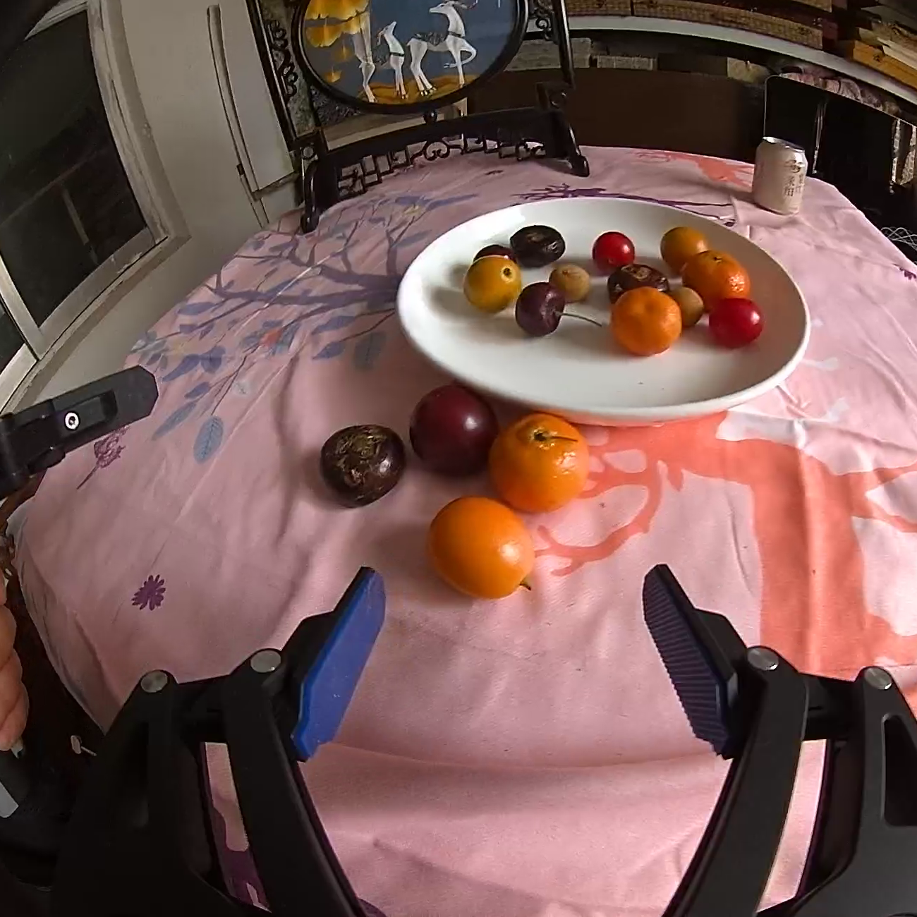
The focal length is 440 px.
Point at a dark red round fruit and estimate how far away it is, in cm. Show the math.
Position in the image: (453, 429)
Edges: (437, 474), (467, 388)
Span in pixels = sqrt((467 - 437)^2 + (474 - 388)^2) = 91 px
Real span: about 4.0 cm
Distance from the camera = focal length * real span / span in pixels = 440 * 4.0 / 91 = 19.3 cm
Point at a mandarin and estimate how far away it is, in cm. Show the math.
Position in the image: (537, 463)
Edges: (495, 489), (583, 436)
Span in pixels = sqrt((583 - 495)^2 + (489 - 436)^2) = 103 px
Real span: about 4.1 cm
Distance from the camera = focal length * real span / span in pixels = 440 * 4.1 / 103 = 17.5 cm
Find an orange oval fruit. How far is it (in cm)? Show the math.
Position in the image: (480, 547)
Edges: (429, 548), (534, 548)
Span in pixels = 534 - 429 = 105 px
Real span: about 3.8 cm
Distance from the camera = focal length * real span / span in pixels = 440 * 3.8 / 105 = 15.9 cm
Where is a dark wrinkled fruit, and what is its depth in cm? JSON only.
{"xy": [362, 465], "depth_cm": 18.4}
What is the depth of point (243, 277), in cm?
41.7
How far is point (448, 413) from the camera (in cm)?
18.2
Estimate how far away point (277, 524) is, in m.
0.19
